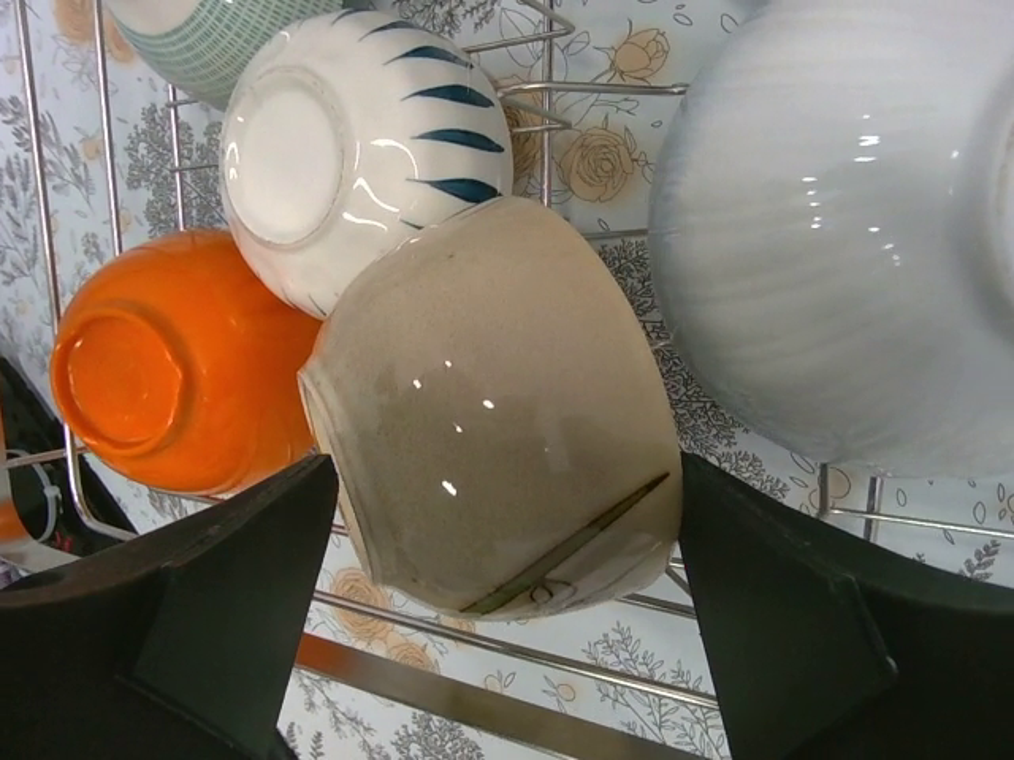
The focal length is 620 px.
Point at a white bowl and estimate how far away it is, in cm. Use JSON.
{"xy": [365, 127], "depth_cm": 18.3}
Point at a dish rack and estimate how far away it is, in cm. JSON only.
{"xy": [561, 735], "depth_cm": 15.0}
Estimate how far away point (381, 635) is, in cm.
31.4
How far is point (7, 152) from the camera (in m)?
0.390
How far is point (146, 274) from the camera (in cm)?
22.9
